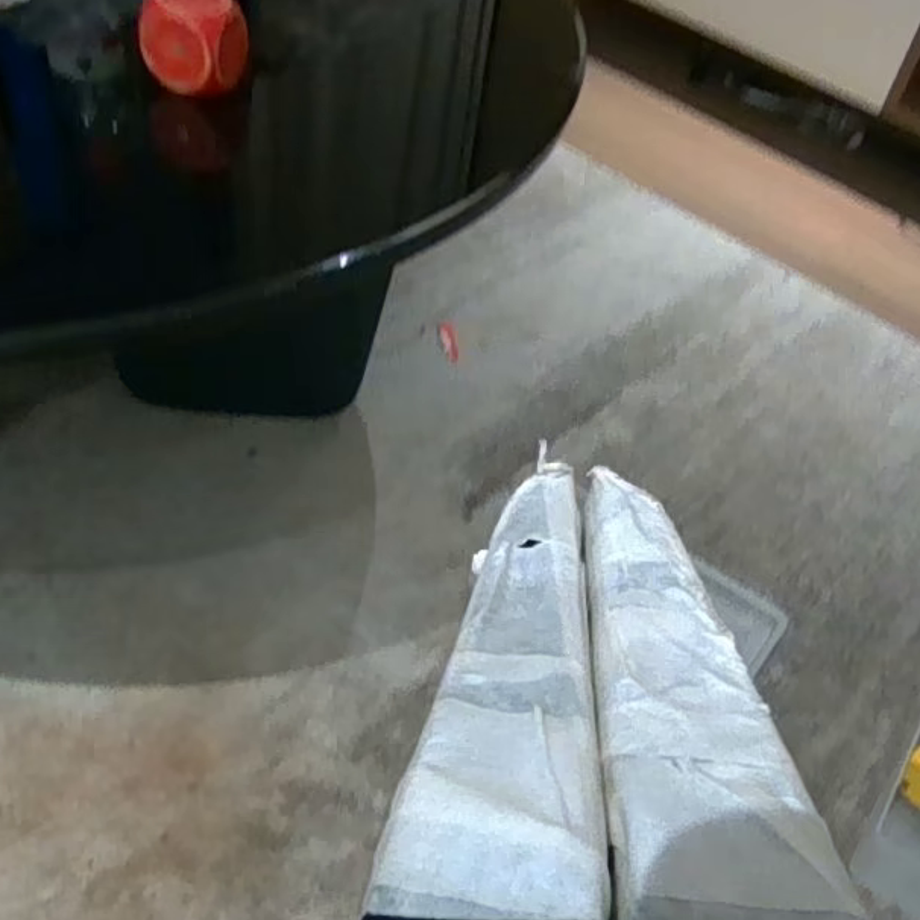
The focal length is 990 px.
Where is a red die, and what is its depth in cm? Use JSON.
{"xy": [196, 61], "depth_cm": 58.4}
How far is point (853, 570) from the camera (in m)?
1.04
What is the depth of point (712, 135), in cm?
165.5
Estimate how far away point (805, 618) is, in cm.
98.4
